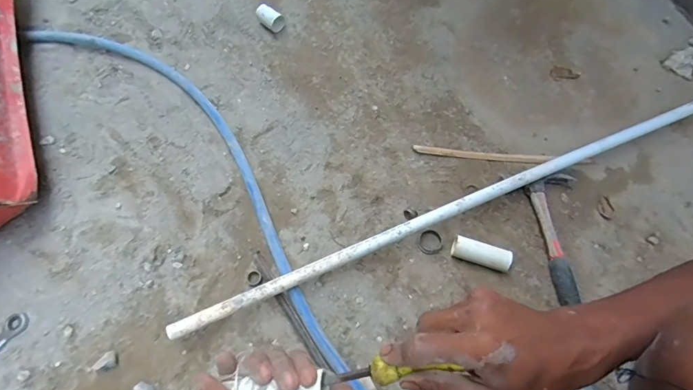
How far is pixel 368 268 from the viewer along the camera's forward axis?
0.61m

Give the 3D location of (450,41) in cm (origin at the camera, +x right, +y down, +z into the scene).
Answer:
(20.6, -30.4, 80.9)

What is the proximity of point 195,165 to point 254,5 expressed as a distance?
0.37m

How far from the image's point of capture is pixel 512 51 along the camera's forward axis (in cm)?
79.0

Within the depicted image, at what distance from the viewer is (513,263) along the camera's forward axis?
617mm

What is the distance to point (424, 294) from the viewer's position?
0.60 meters

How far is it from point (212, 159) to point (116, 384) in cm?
34.6

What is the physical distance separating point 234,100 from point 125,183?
0.23 meters

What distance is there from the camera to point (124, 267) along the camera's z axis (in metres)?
0.60

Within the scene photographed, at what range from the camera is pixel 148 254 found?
61.1 centimetres

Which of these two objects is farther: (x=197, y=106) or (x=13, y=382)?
(x=197, y=106)

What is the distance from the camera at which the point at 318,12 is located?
0.83 meters

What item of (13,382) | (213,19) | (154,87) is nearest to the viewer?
(13,382)

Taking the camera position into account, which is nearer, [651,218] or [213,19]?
[651,218]

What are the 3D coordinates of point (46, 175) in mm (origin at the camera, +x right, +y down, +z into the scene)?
(-481, -31, 665)

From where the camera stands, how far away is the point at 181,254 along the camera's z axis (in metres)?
0.61

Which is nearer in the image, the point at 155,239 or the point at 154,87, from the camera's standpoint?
the point at 155,239

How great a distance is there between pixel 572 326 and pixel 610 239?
0.41 m

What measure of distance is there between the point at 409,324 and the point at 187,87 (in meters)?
0.54

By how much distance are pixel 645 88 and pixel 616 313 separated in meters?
0.66

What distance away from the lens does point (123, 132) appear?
700mm

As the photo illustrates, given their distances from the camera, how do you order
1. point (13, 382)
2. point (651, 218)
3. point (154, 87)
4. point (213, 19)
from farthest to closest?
point (213, 19) → point (154, 87) → point (651, 218) → point (13, 382)

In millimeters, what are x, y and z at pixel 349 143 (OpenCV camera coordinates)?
(5, -89, 706)
